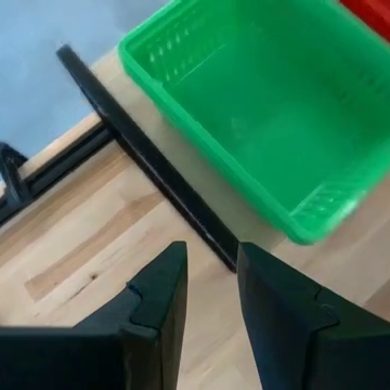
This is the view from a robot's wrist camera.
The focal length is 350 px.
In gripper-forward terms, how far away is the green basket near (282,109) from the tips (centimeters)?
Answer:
16.5 centimeters
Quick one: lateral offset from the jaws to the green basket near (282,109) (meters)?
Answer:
0.059 meters right
